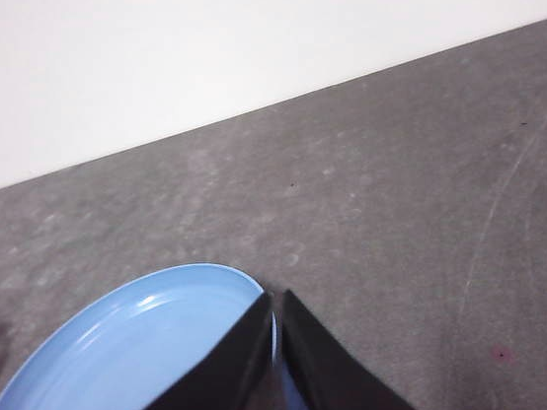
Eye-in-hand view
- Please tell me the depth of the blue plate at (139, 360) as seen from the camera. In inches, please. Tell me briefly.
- In this image, the depth of the blue plate at (139, 360) is roughly 12.7 inches.
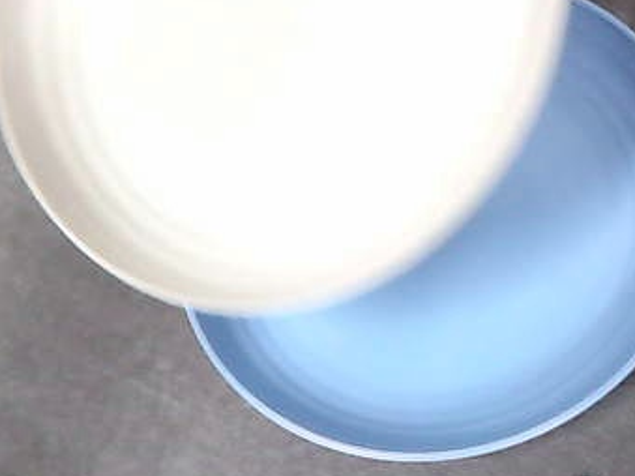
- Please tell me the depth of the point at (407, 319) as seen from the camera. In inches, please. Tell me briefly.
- In this image, the depth of the point at (407, 319) is roughly 12.9 inches.
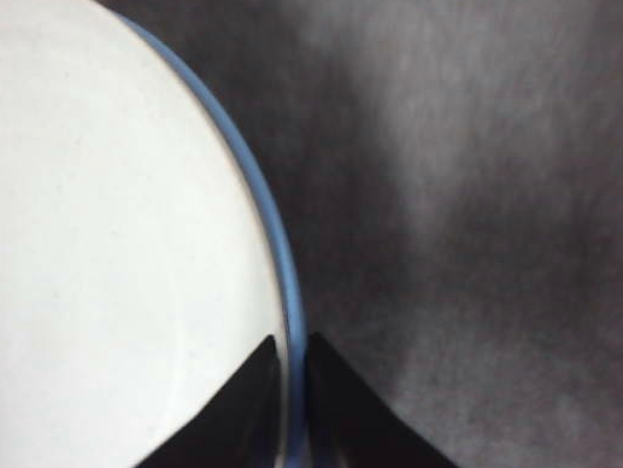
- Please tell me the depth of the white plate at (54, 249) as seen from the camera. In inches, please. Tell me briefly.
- In this image, the depth of the white plate at (54, 249) is roughly 6.6 inches.
